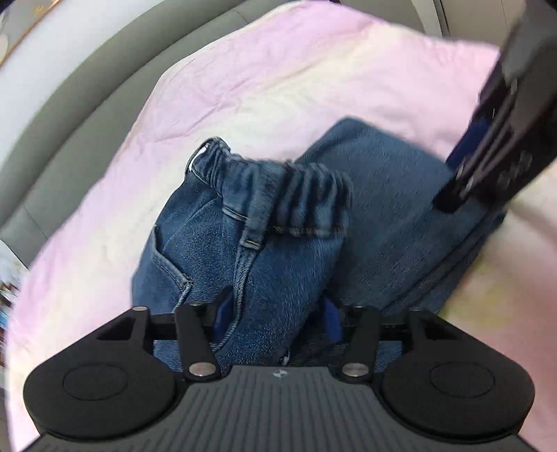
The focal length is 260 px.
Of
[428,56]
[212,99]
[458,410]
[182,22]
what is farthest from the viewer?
[182,22]

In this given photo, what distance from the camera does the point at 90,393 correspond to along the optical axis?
0.136ft

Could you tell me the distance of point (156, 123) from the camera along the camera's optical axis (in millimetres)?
645

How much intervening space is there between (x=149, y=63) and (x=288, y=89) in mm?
725

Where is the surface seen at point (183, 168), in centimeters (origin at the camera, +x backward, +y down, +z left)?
(-42.4, -11.2, 16.6)

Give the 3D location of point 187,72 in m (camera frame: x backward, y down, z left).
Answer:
(-0.657, -0.498, 0.280)

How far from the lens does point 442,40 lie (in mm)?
314

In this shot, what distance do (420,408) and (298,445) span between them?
2.9 cm

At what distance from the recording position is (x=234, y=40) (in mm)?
653

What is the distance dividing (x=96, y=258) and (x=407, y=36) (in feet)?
2.487

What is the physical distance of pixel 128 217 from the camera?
0.428 m

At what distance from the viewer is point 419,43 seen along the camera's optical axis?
0.332 meters

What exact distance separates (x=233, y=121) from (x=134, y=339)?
0.457m

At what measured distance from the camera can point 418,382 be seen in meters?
0.051

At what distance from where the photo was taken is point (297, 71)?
1.573 ft

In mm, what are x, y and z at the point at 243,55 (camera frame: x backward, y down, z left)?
(-600, -500, 95)

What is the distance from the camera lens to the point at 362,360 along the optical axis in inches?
2.53

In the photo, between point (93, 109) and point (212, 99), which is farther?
point (93, 109)

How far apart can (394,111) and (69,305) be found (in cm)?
62.3

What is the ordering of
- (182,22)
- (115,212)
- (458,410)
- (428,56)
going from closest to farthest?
(458,410), (428,56), (115,212), (182,22)

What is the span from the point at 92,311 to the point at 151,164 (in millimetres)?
358

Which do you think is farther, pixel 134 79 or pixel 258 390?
pixel 134 79

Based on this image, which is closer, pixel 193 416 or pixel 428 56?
pixel 193 416
